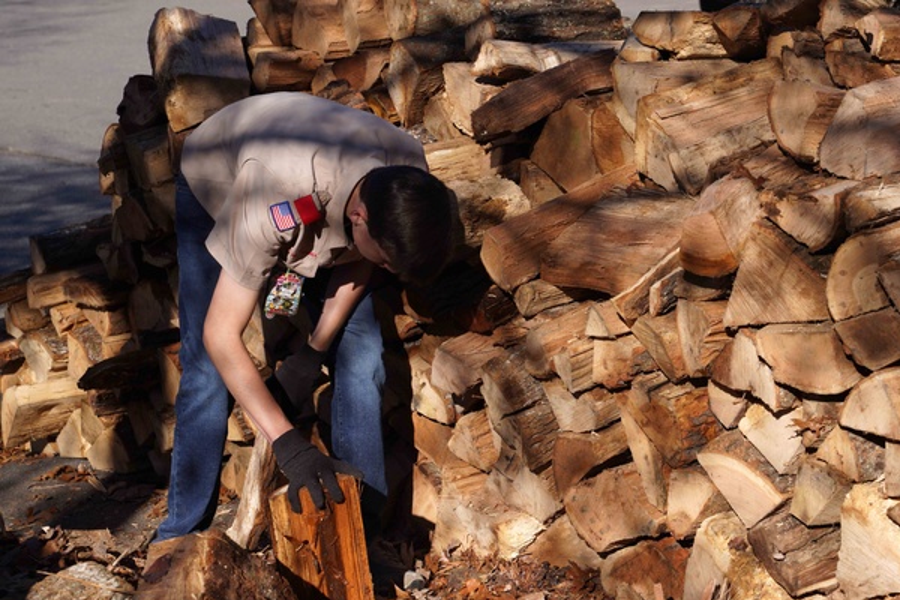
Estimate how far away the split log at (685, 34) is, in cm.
383.2
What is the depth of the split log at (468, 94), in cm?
425.0
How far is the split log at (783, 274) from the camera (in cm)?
298.4
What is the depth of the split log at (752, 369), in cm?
310.9
